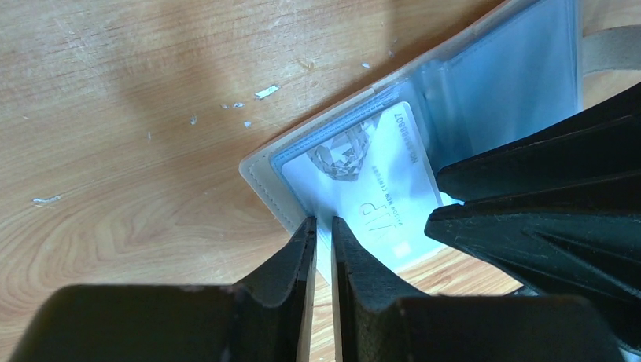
What's the range from the camera to pixel (198, 134)? Close to 11.6 cm.
Distance, pixel (198, 134) to pixel (215, 215)? It comes to 3.5 cm.
which is nearer, pixel (295, 16) or pixel (215, 215) Pixel (295, 16), by the look of it.
Work out how far pixel (50, 213) is from the camera's viewpoint. Roughly 11.2 cm from the viewpoint.
Camera-to-pixel (511, 283) range? 25.8 cm from the camera.
What distance separates pixel (421, 44) from the camera? Looks like 13.0 cm.
Estimate the distance that separates pixel (511, 283) and pixel (421, 44). My estimate is 21.4 cm.
